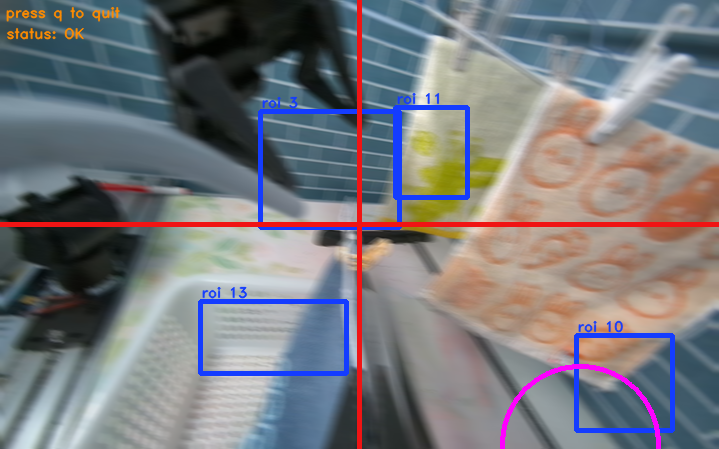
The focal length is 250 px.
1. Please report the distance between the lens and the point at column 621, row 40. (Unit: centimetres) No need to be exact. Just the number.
43
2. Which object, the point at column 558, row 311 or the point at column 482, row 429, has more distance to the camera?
point at column 482, row 429
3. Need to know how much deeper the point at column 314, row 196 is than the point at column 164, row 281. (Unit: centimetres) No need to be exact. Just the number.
35
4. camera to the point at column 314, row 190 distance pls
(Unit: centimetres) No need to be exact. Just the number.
75
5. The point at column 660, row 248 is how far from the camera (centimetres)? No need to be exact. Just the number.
22
